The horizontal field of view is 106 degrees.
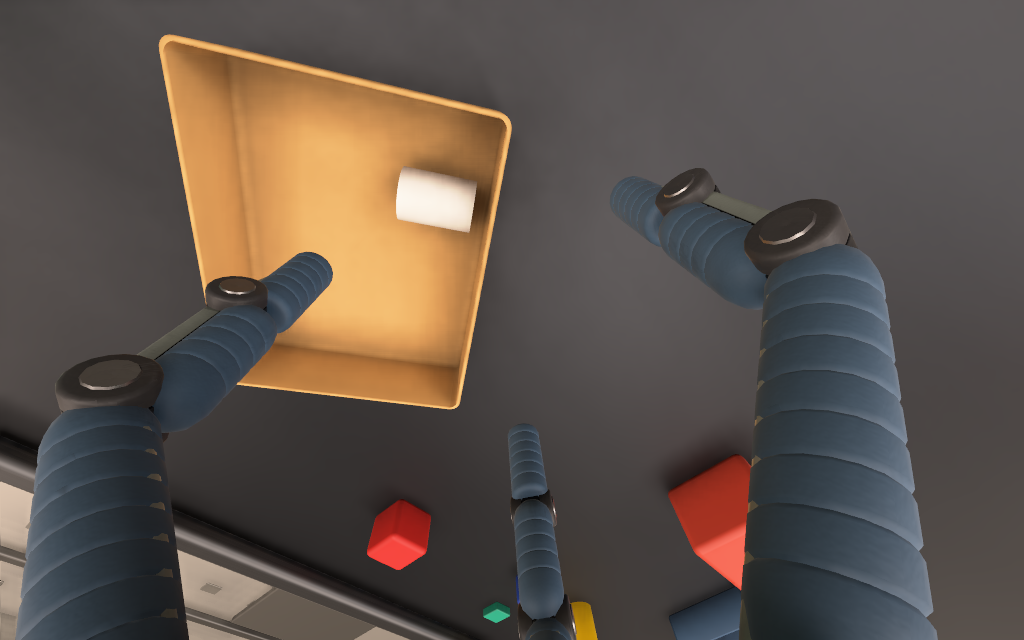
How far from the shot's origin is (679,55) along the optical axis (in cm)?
25.9

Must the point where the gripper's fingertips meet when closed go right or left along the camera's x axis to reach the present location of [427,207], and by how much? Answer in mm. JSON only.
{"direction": "left", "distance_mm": 47}

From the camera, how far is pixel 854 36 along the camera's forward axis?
259mm

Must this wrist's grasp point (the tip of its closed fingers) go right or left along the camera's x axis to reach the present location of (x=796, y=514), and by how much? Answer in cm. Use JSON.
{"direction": "right", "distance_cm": 4.0}

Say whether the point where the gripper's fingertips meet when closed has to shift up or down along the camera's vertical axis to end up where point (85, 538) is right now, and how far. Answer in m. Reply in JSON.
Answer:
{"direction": "down", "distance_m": 0.033}

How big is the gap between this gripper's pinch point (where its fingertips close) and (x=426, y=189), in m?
0.130

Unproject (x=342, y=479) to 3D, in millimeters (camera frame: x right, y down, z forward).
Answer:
(-191, 180, 438)

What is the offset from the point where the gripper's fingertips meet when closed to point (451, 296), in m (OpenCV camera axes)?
(-0.042, -0.018, 0.165)

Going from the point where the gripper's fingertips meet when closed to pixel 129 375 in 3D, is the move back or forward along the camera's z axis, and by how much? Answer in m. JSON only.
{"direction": "back", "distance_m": 0.091}

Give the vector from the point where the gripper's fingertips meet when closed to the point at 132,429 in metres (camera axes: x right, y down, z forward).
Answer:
(-0.059, 0.022, -0.097)

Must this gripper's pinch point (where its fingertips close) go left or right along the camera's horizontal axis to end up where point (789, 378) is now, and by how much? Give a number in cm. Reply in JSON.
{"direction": "right", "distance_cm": 4.7}

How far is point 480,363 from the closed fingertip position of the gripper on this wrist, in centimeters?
21.0

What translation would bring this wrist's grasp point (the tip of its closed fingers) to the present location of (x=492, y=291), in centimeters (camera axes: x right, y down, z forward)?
(-0.7, -2.2, 16.8)

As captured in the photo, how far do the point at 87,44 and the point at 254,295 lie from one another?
0.276m

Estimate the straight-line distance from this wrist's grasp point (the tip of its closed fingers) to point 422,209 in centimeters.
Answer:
12.7

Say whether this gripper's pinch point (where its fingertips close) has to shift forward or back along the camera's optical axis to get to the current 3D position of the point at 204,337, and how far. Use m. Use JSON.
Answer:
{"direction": "back", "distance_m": 0.074}

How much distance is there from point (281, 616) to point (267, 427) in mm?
2127

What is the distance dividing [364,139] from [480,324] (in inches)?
6.66

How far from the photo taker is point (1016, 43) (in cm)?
26.7

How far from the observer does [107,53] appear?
0.787 ft
